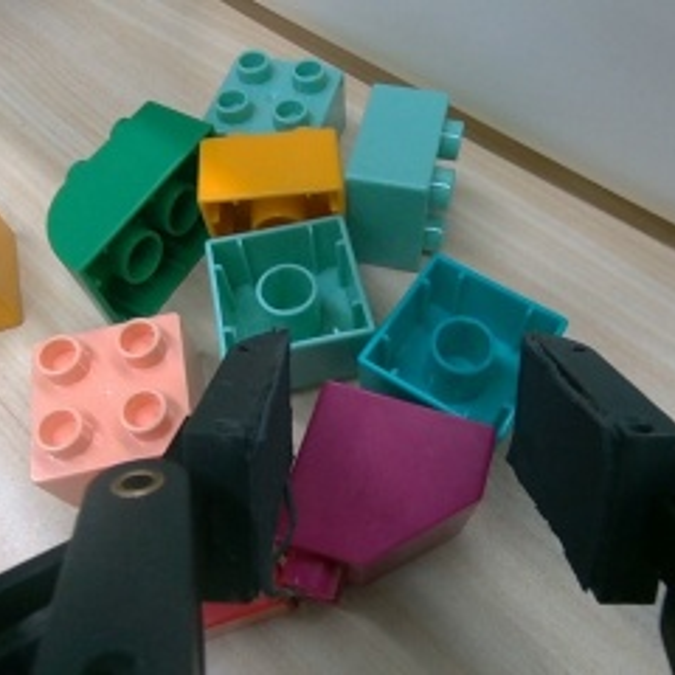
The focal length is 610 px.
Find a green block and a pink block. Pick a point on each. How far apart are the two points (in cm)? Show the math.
Green block: pixel (130, 212), depth ≈ 13.0 cm
Pink block: pixel (111, 400), depth ≈ 12.2 cm
Difference in the image plane ≈ 3.9 cm
Depth difference = 13.0 − 12.2 = 0.8 cm
Straight-line distance = √(difference in the image plane² + depth difference²) = √(3.9² + 0.8²) = 4.0 cm
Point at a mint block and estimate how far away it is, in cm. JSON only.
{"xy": [291, 296], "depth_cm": 14.1}
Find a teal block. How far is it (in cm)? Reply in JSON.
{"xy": [448, 347], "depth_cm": 13.4}
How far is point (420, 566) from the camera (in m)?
0.124
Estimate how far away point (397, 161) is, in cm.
13.5
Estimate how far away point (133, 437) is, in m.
0.117
